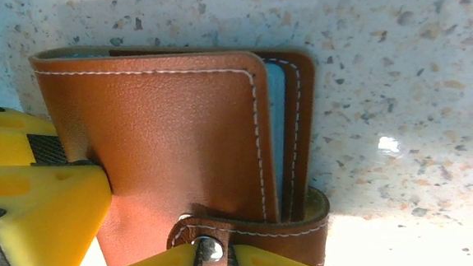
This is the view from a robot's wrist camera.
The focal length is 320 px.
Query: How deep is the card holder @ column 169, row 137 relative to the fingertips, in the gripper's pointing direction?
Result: The card holder @ column 169, row 137: 7 mm.
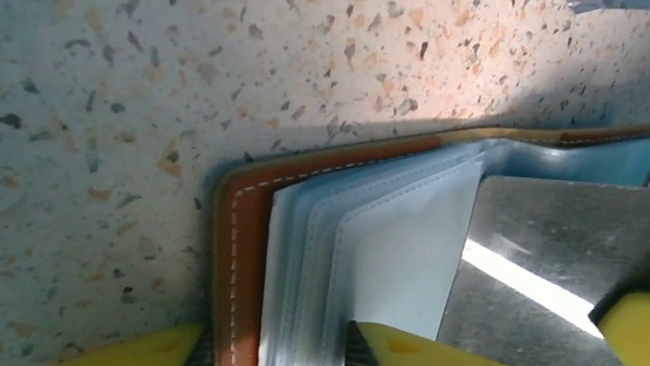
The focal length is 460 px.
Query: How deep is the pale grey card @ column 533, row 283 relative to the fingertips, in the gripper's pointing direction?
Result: The pale grey card @ column 533, row 283: 30 mm.
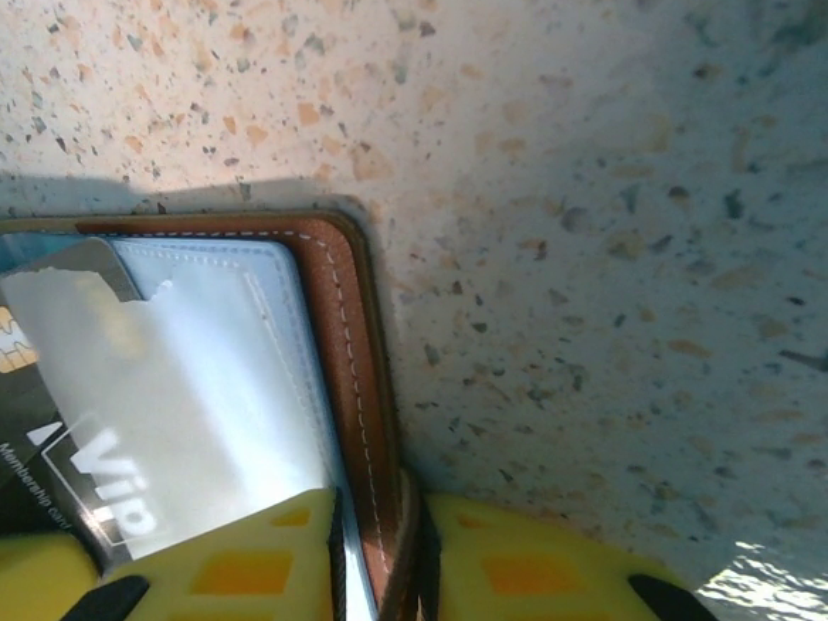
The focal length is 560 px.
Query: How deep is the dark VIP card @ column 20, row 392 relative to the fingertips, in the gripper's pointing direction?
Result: The dark VIP card @ column 20, row 392: 17 mm.
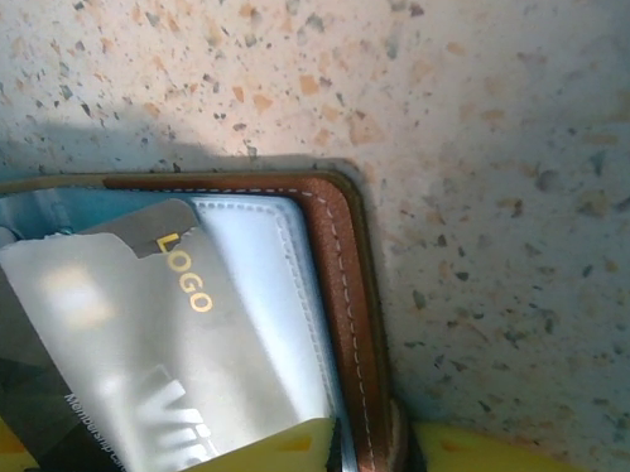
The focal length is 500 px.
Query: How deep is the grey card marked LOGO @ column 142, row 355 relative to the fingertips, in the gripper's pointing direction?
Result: The grey card marked LOGO @ column 142, row 355: 9 mm.
